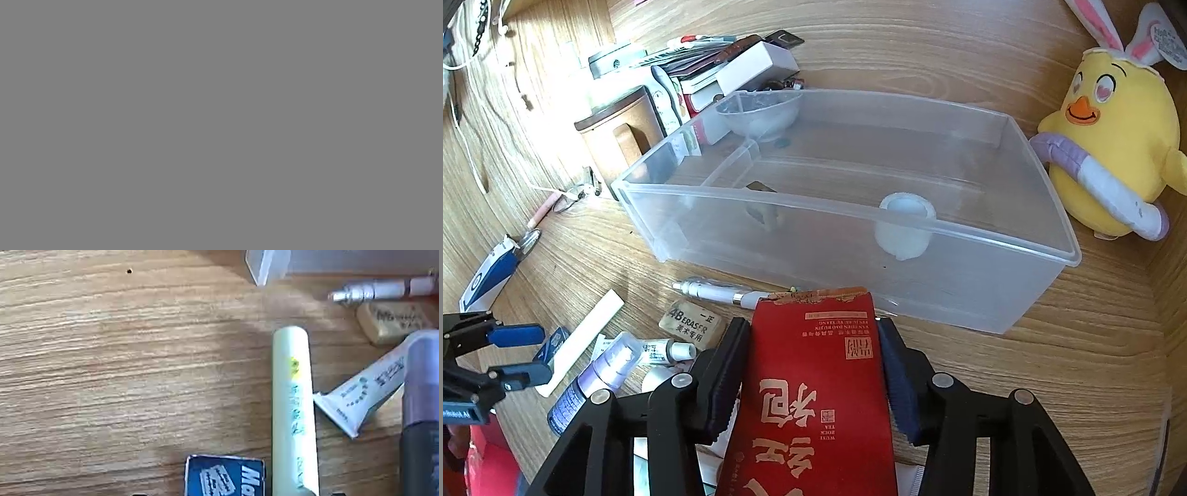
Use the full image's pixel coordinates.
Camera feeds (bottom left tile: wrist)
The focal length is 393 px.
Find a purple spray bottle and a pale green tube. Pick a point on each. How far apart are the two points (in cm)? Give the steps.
Purple spray bottle: pixel (429, 439), depth: about 13.0 cm
Pale green tube: pixel (295, 459), depth: about 13.0 cm
Offset in the image plane: about 5.0 cm
Depth offset = 13.0 - 13.0 = 0.0 cm
Distance = sqrt(offset in the image plane^2 + depth offset^2) = sqrt(5.0^2 + 0.0^2) = 5.0 cm
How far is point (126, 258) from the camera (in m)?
0.204
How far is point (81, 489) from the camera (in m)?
0.130
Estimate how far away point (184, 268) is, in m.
0.204
